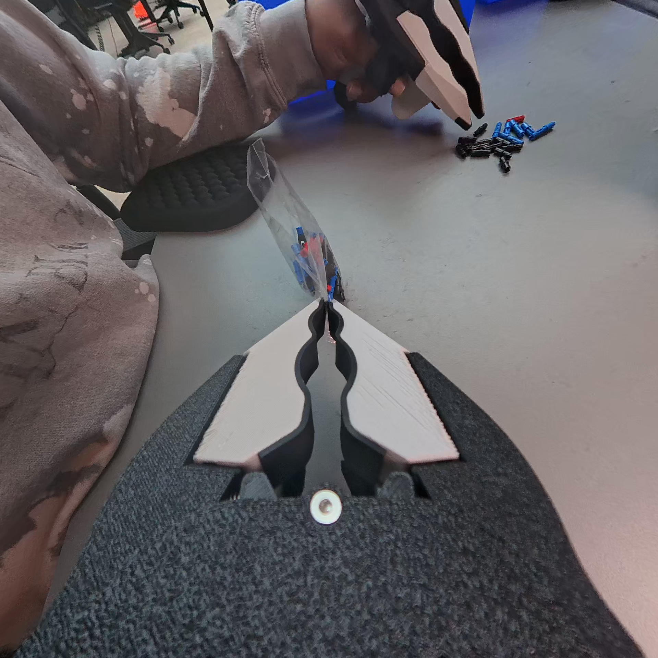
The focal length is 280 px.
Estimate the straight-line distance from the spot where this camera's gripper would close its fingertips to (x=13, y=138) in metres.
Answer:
0.263

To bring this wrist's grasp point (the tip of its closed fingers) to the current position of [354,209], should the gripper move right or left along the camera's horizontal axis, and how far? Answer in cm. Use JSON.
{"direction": "right", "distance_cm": 2.4}

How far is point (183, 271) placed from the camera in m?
0.268

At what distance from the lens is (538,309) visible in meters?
0.174

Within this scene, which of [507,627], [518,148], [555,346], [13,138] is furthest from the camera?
[518,148]

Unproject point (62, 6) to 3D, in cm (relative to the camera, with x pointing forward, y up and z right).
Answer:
(223.8, 261.6, -216.0)

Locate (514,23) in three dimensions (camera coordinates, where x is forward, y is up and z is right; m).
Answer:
(0.365, 0.405, 0.245)

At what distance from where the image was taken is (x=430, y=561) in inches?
1.77

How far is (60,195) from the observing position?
21.7cm

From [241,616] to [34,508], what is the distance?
0.209 meters

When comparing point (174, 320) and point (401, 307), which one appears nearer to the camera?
point (401, 307)

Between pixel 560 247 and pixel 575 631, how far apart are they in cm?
22.1

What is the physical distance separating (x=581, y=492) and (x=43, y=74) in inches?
19.05

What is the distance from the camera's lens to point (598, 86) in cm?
26.6

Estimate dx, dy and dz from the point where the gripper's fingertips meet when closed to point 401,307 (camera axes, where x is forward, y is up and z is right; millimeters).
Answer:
(44, 1, 51)

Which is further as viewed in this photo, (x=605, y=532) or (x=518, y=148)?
(x=518, y=148)

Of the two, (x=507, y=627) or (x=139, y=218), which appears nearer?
(x=507, y=627)

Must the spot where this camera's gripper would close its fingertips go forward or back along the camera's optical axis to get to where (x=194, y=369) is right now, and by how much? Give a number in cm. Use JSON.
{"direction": "forward", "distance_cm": 5.6}

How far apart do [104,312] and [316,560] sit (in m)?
0.226

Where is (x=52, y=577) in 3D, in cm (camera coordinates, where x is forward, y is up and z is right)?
(16.5, -14.8, -16.5)

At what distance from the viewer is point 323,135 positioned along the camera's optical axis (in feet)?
1.092

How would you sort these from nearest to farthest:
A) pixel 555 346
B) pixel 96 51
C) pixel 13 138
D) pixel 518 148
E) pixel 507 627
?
pixel 507 627 → pixel 555 346 → pixel 13 138 → pixel 518 148 → pixel 96 51

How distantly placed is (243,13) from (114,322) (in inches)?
12.46

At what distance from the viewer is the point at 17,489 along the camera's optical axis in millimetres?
150

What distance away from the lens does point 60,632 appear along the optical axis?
1.60 inches

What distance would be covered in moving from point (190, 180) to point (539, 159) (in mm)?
341

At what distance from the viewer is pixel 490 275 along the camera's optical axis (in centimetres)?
19.3
